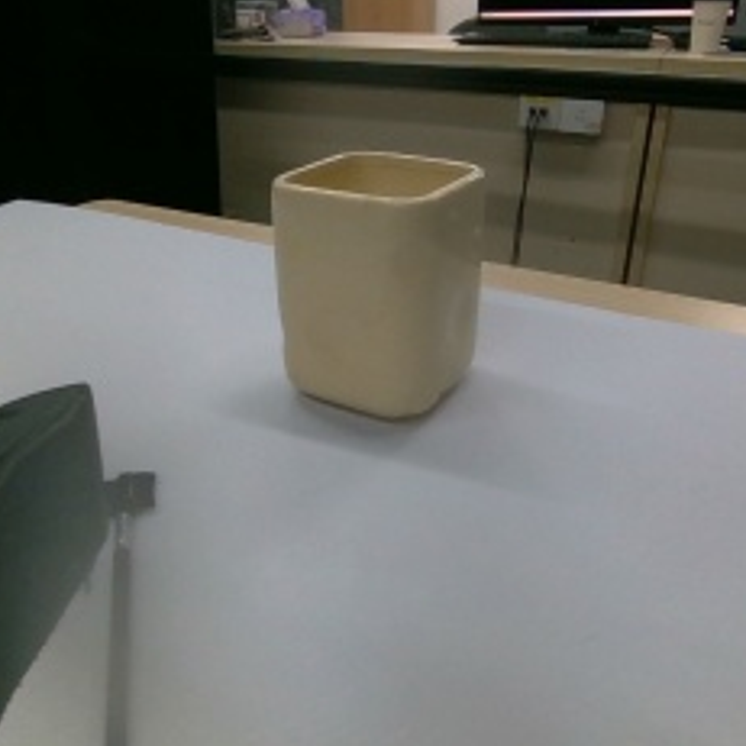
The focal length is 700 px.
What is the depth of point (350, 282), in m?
0.307
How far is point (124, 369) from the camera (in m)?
0.389
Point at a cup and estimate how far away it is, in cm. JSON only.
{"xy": [379, 211], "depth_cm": 28.8}
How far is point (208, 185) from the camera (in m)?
1.517
